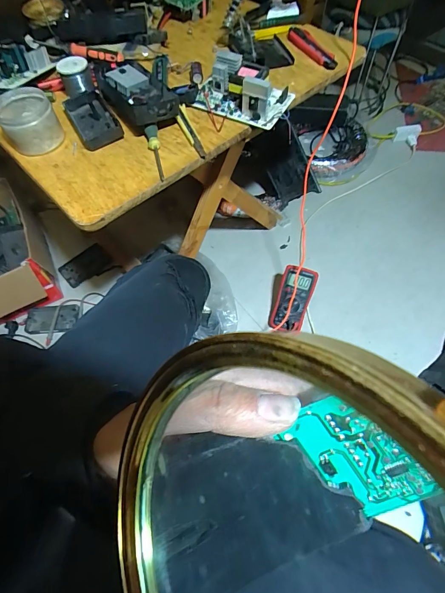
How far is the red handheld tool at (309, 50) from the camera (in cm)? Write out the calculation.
Opposite edges: (289, 29), (335, 67)
Actual span across the view ~ 12.0 cm
Span in the image = sqrt((335 - 289)**2 + (67 - 29)**2) = 60 px
Focal length ~ 330 px
Distance = focal length * actual span / span in the image = 330 * 12.0 / 60 = 66.0 cm
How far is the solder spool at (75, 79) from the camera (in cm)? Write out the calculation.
Opposite edges: (68, 56), (83, 94)
Actual span across the view ~ 7.1 cm
Span in the image = sqrt((83 - 68)**2 + (94 - 56)**2) = 41 px
Distance = focal length * actual span / span in the image = 330 * 7.1 / 41 = 57.1 cm
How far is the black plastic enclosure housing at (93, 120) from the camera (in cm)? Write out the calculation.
Opposite edges: (78, 96), (107, 145)
Actual span across the view ~ 9.7 cm
Span in the image = sqrt((107 - 78)**2 + (145 - 96)**2) = 57 px
Distance = focal length * actual span / span in the image = 330 * 9.7 / 57 = 56.2 cm
